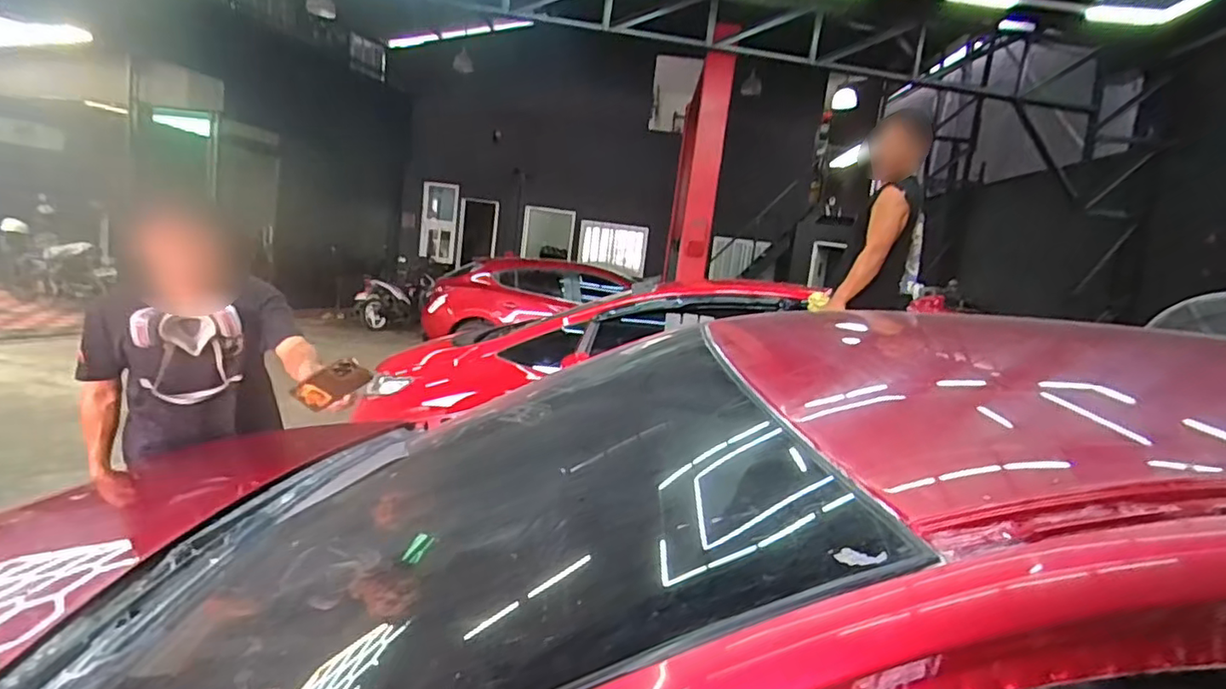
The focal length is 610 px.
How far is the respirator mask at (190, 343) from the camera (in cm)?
152.1
